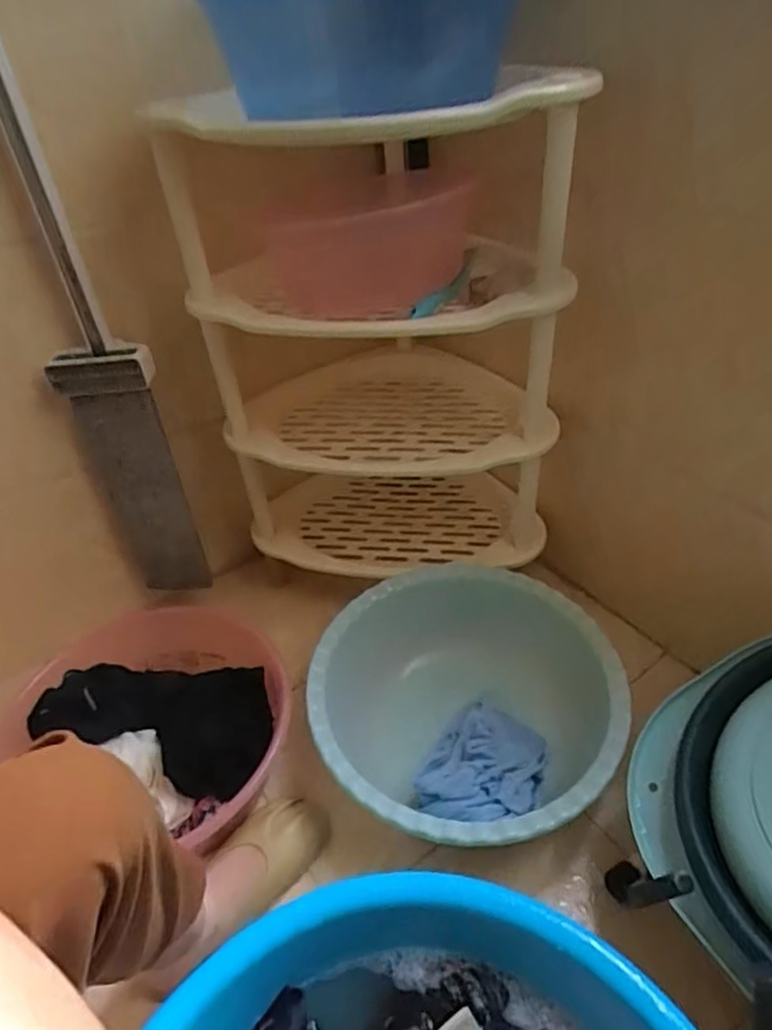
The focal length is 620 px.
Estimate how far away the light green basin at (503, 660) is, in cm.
80.4
